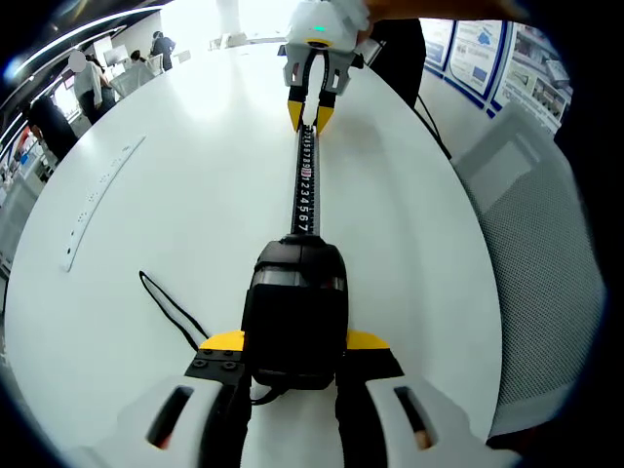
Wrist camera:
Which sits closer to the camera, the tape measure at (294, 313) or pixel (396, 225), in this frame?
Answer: The tape measure at (294, 313).
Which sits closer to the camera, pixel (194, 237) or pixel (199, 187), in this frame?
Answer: Pixel (194, 237).
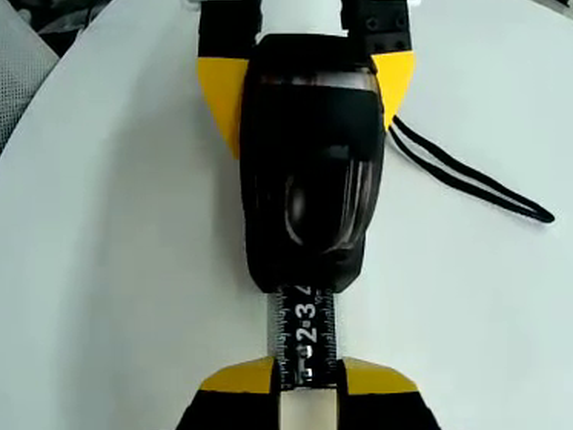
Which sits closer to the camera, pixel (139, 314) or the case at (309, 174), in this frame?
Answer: The case at (309, 174).
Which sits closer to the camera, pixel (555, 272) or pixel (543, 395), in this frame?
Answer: Pixel (543, 395).
